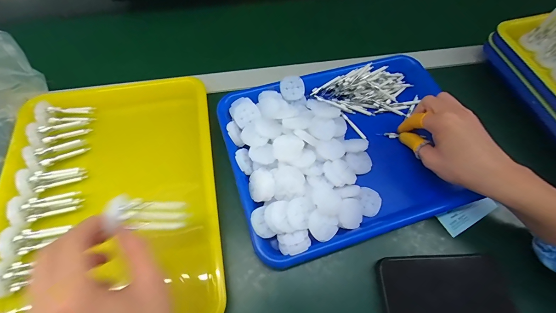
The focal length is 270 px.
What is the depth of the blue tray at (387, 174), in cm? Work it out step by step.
Endpoints: (228, 158), (440, 88)
Real size: about 30.0 cm
Apparent size = sqrt((440 - 228)^2 + (158 - 88)^2) = 223 px
Distance from the camera = focal length * real size / apparent size = 270 * 30.0 / 223 = 36.3 cm
